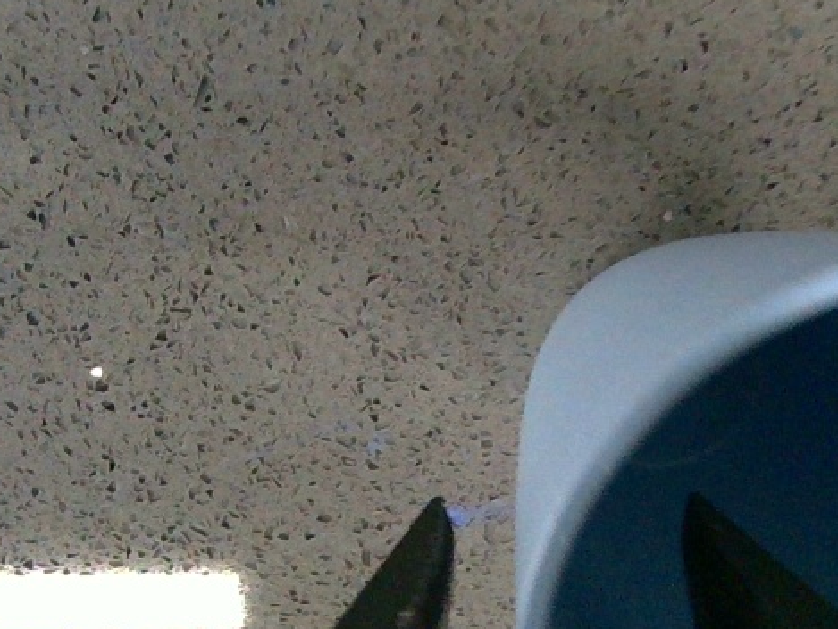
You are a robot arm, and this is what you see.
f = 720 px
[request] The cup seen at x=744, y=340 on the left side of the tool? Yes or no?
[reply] no
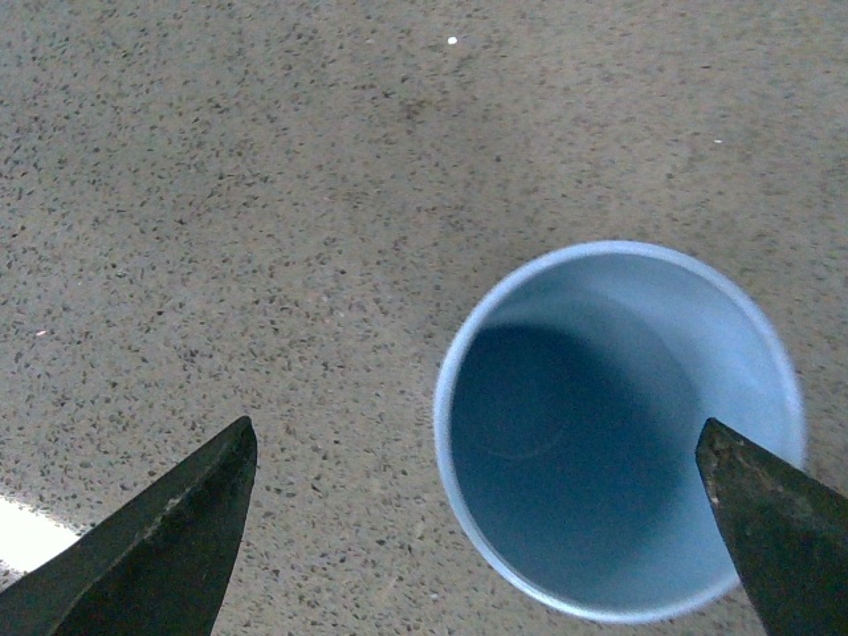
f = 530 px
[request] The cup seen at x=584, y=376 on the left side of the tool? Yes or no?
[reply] no
